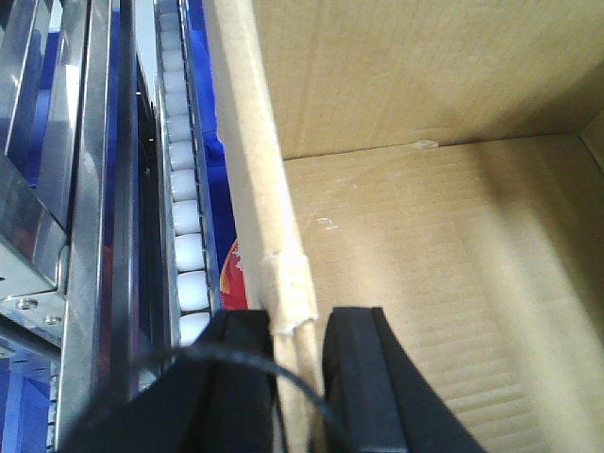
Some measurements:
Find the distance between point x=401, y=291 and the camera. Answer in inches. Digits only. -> 12.2
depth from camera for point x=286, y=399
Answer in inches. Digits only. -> 3.5
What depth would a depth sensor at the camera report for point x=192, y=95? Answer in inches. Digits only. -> 20.4
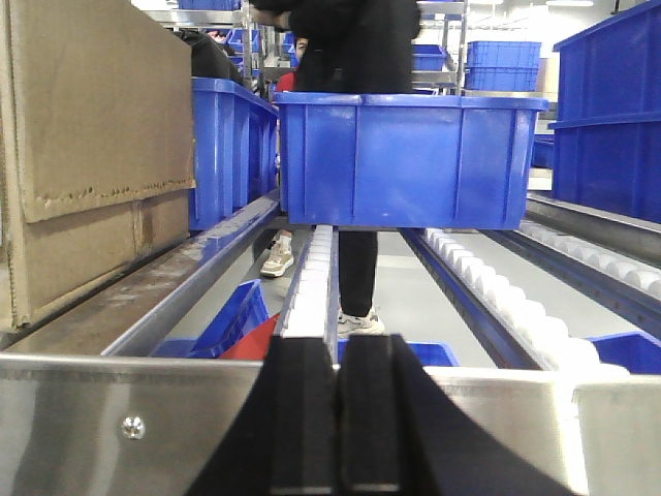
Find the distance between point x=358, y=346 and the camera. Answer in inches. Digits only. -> 4.2
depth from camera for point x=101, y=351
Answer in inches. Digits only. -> 9.5
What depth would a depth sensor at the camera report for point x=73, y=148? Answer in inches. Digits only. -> 12.0
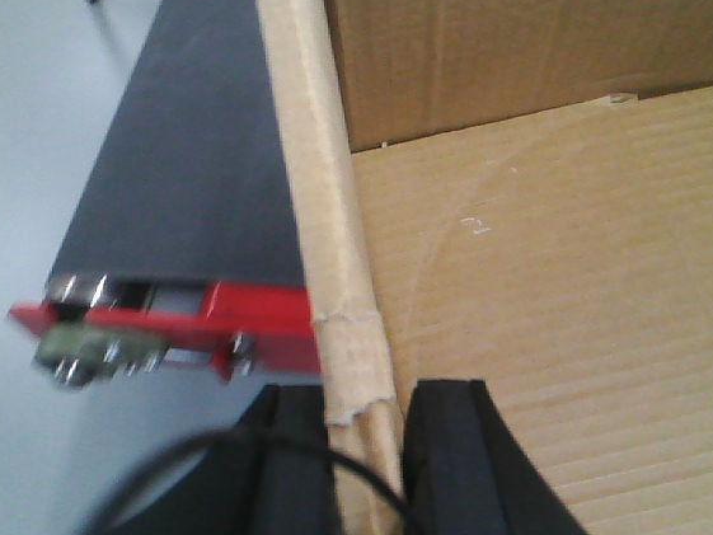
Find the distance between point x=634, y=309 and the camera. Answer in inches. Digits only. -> 11.5
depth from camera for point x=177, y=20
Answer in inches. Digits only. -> 28.3
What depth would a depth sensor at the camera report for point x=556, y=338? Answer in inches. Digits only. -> 11.3
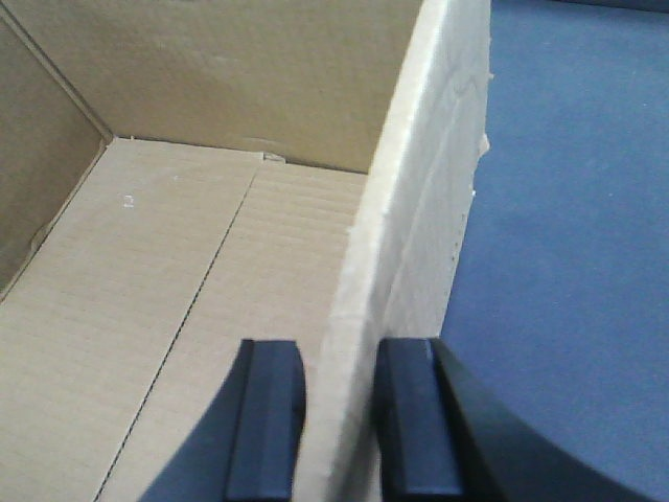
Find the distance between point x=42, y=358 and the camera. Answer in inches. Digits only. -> 12.9
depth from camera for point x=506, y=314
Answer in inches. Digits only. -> 19.4
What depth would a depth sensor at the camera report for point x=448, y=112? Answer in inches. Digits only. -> 5.4
